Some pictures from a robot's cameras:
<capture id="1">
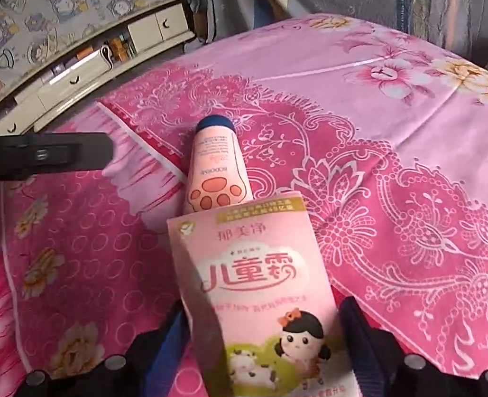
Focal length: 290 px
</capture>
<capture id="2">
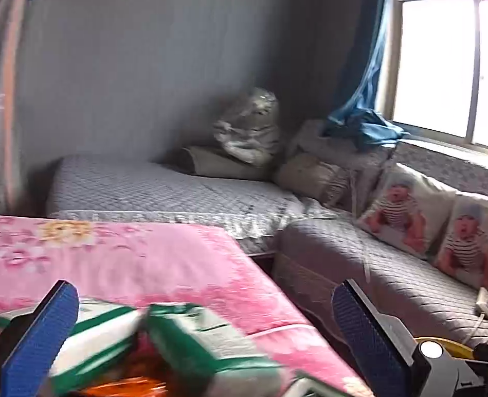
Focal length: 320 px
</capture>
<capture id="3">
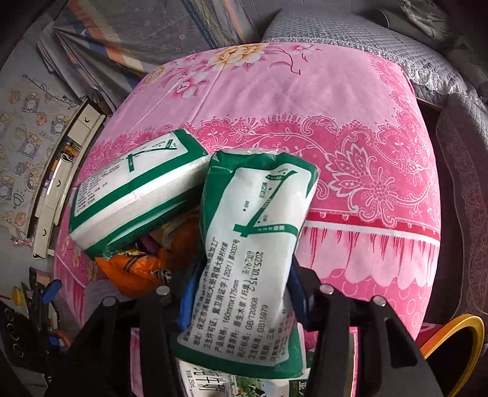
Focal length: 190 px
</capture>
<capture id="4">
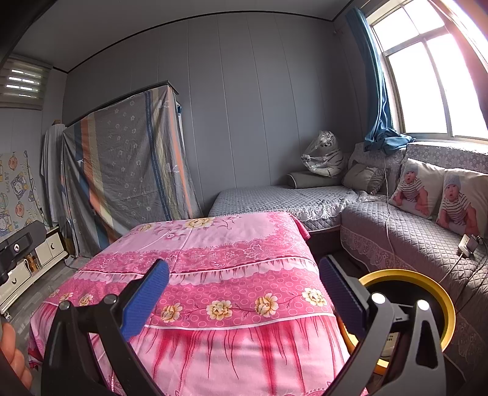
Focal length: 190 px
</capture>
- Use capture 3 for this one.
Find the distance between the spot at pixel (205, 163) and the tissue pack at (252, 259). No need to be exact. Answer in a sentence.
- The segment joining the spot at pixel (205, 163) and the tissue pack at (252, 259) has a length of 94 millimeters.
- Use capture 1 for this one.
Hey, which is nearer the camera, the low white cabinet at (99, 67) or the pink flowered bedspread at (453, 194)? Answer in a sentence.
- When the low white cabinet at (99, 67) and the pink flowered bedspread at (453, 194) are compared by distance to the camera, the closer is the pink flowered bedspread.
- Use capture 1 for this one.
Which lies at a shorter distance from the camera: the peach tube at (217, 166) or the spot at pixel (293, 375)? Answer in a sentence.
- Out of the peach tube at (217, 166) and the spot at pixel (293, 375), closest to the camera is the spot at pixel (293, 375).
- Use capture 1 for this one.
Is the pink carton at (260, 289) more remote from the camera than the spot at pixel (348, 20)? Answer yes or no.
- No
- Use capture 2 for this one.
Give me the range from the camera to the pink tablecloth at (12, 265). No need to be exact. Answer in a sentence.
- Looking through the camera, the pink tablecloth at (12, 265) is about 395 millimeters away.
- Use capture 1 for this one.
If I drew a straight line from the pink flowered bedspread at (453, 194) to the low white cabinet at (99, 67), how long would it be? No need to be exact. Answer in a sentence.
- A straight line from the pink flowered bedspread at (453, 194) to the low white cabinet at (99, 67) would be 2322 millimeters long.
